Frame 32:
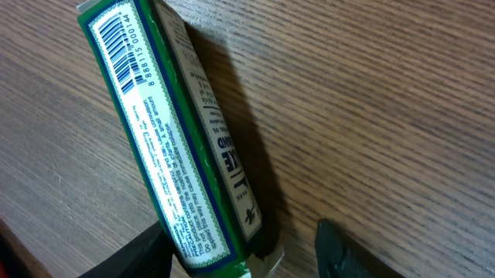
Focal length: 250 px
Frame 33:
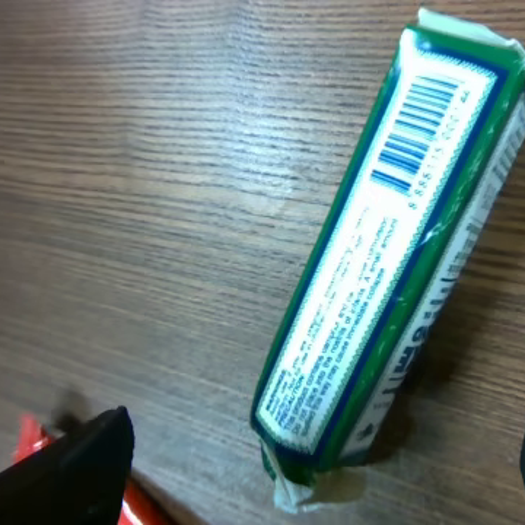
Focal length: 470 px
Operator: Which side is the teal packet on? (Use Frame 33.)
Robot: right
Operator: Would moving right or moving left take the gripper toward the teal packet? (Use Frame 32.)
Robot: left
